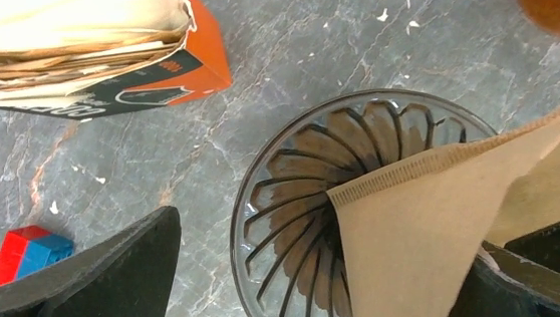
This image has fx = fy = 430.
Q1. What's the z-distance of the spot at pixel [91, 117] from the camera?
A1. roughly 0.366 m

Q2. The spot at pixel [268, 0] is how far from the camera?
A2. roughly 0.354 m

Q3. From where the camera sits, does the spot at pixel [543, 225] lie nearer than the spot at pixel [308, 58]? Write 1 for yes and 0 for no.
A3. 1

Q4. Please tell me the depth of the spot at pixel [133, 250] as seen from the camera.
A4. roughly 0.109 m

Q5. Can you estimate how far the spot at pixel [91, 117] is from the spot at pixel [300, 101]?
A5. roughly 0.174 m

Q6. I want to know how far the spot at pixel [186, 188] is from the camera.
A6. roughly 0.361 m

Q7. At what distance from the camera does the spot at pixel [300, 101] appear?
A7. roughly 0.352 m

